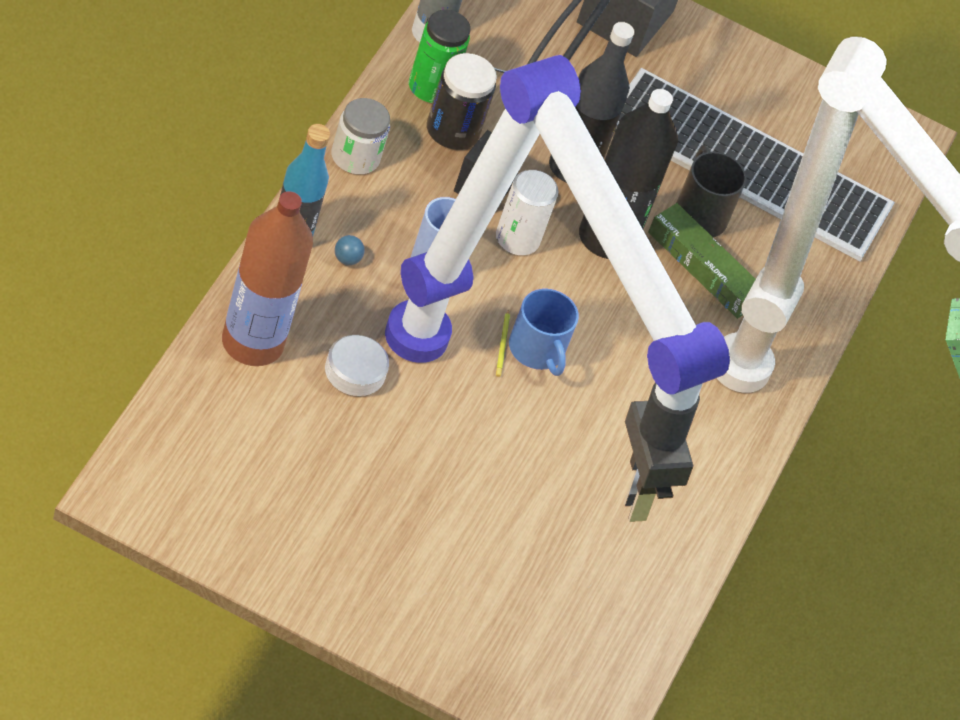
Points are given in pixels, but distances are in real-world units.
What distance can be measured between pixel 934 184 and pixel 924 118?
2.898ft

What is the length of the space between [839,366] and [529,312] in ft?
3.881

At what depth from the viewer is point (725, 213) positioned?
15.962 feet

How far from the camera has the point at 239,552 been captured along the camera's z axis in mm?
4405

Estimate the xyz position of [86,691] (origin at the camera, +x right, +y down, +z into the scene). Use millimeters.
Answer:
(-596, 502, 5059)

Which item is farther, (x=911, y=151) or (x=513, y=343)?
(x=513, y=343)

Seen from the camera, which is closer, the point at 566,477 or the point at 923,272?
the point at 566,477

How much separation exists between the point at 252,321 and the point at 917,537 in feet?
4.989

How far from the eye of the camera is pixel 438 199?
4.693 metres

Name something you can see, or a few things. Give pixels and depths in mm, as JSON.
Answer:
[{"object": "jar", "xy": [361, 136], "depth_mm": 4765}, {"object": "box", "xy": [703, 257], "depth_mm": 4830}]

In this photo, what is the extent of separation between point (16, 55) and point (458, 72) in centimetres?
123.7

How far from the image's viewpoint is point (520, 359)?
4689 millimetres

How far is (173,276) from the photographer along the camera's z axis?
5.563 metres

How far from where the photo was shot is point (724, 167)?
16.047 ft

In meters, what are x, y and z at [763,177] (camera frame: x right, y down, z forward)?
(0.423, -0.272, 4.976)

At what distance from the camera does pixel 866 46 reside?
427.1 centimetres

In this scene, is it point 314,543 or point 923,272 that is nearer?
point 314,543

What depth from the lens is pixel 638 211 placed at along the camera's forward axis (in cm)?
475.8
